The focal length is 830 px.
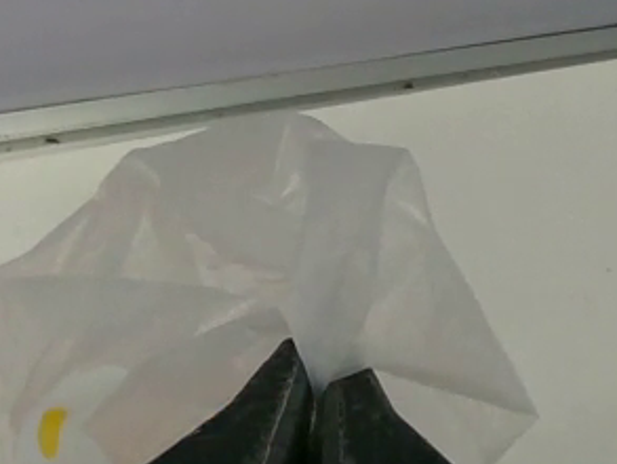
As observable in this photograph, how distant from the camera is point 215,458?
91 mm

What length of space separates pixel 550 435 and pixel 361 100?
0.271m

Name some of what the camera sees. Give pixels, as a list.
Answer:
- yellow sticker (51, 431)

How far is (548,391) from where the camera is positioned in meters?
0.520

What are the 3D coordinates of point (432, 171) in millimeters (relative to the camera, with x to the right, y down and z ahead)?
(89, -43, 586)

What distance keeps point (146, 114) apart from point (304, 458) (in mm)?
493

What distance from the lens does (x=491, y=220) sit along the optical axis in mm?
575

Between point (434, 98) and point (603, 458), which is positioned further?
point (434, 98)

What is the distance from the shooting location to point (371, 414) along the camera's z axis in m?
0.105

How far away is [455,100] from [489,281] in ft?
0.495

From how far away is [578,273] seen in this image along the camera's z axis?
1.860 feet

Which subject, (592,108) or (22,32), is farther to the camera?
(592,108)

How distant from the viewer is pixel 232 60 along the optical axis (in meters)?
0.555

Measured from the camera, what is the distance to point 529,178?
0.598 m

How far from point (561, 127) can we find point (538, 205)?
7.8cm

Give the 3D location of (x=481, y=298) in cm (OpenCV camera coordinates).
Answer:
(11.6, 4.4, 54.4)

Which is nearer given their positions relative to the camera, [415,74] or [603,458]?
[603,458]

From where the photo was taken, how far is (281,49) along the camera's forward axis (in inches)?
22.17
